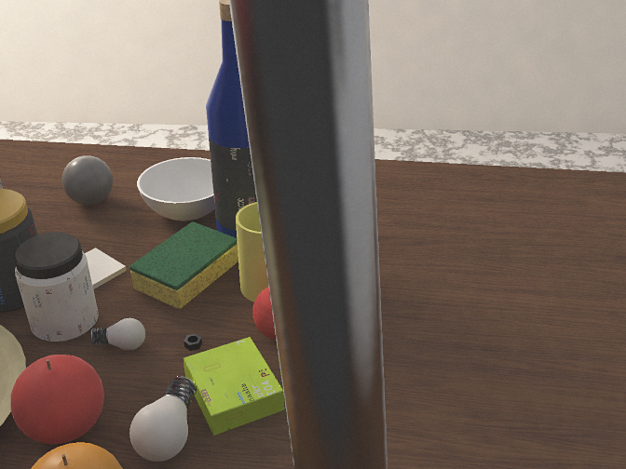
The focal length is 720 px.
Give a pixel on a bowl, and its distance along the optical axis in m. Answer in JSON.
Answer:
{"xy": [179, 188], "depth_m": 1.000}

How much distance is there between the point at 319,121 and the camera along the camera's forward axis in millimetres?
239

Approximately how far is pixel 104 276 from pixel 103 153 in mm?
334

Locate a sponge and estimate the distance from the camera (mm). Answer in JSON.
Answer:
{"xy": [184, 264], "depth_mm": 816}

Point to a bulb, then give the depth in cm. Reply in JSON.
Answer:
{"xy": [164, 422], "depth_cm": 60.8}

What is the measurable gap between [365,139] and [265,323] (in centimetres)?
49.8

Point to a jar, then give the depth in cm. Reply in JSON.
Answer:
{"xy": [56, 287], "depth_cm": 71.4}

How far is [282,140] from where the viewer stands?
24.5 centimetres

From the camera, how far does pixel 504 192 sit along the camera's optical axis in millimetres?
1014

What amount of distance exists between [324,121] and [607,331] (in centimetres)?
63.2

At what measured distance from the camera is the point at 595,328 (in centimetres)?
77.8

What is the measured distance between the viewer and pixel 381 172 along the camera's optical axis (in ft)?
3.482

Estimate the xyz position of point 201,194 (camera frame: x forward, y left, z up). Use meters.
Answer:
(0.998, 0.154, 0.056)

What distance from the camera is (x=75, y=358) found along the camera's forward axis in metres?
0.644

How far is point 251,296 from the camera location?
31.95 inches

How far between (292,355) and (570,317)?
57.3cm

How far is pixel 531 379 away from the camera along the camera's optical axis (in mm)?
715

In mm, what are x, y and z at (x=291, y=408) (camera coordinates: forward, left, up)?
(322, 10, -78)
